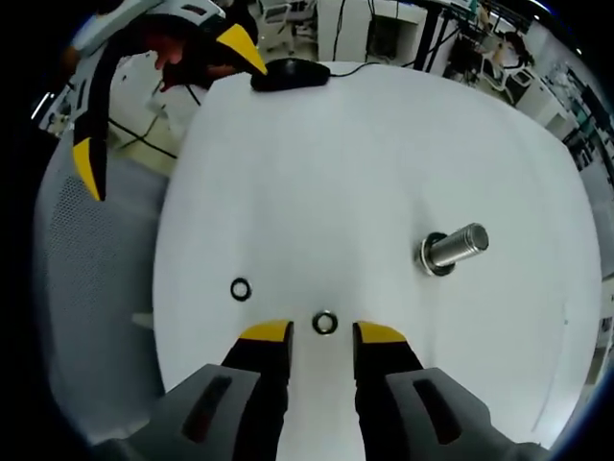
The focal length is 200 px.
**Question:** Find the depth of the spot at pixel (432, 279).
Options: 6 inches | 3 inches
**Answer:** 6 inches

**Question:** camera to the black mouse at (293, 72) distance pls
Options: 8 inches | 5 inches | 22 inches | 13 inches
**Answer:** 8 inches

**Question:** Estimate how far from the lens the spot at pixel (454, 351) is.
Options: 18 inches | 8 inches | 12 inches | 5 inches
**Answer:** 5 inches

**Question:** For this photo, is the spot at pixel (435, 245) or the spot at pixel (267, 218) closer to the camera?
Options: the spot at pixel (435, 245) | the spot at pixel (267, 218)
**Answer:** the spot at pixel (435, 245)

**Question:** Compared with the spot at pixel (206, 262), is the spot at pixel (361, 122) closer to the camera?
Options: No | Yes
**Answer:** No

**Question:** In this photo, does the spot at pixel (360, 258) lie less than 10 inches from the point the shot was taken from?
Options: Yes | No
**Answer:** Yes

